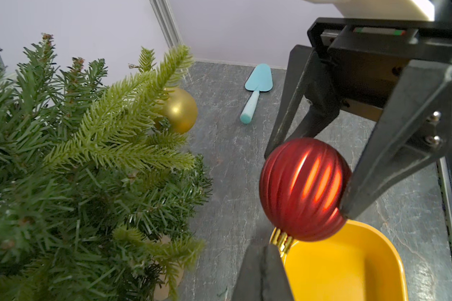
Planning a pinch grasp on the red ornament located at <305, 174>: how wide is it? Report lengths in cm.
4.1 centimetres

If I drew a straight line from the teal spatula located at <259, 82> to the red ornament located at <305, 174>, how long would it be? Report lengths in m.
0.533 metres

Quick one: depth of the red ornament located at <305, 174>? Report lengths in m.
0.116 metres

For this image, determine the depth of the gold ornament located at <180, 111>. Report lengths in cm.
29.2 centimetres

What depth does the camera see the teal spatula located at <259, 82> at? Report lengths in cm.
63.6 centimetres

